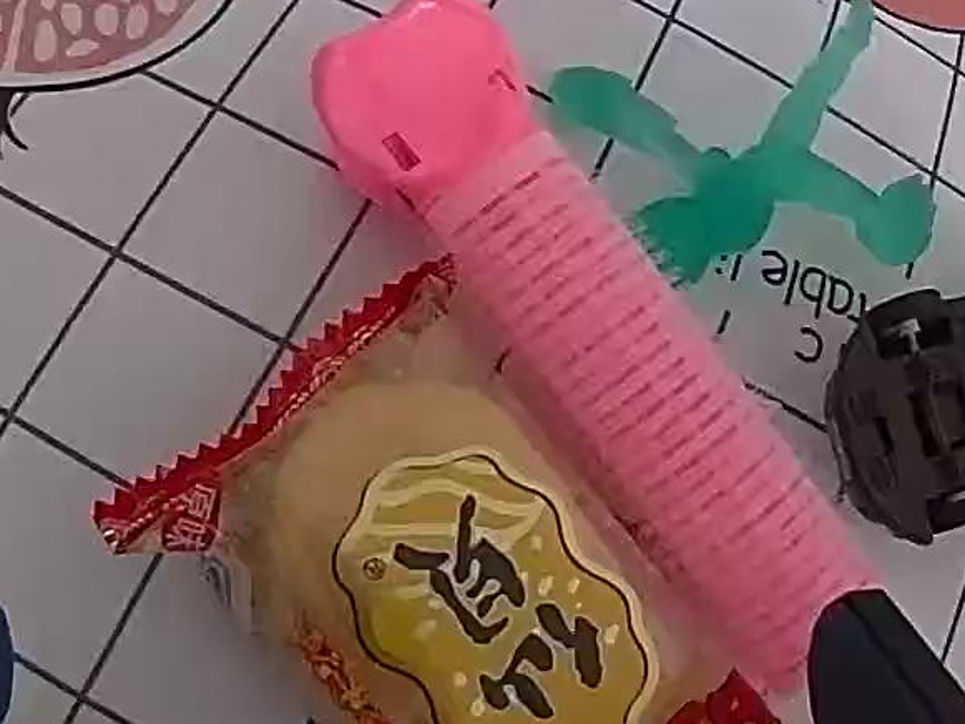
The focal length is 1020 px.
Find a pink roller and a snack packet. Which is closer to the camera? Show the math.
Pink roller: pixel (422, 100), depth ≈ 14.2 cm
Snack packet: pixel (469, 616), depth ≈ 11.7 cm
Depths: 11.7 < 14.2
Closer to the camera: snack packet
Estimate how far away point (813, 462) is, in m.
0.156
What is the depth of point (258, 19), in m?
0.172
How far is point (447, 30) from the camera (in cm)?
14.4
